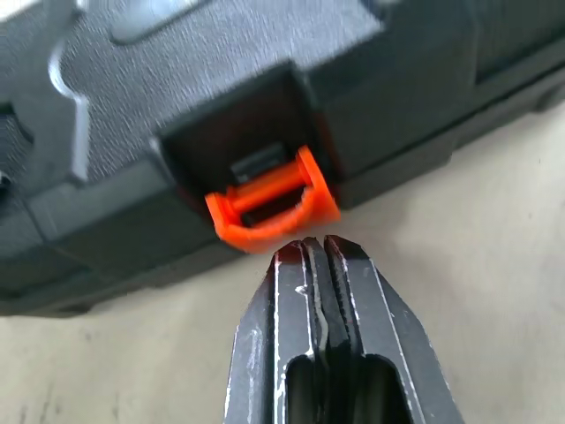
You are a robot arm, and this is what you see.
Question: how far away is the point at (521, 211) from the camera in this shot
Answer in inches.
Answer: 3.8

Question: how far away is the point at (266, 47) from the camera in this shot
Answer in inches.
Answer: 3.1

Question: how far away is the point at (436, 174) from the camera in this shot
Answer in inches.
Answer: 4.3

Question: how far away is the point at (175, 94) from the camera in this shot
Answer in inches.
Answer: 3.3

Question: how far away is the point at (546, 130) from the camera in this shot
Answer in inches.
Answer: 4.0

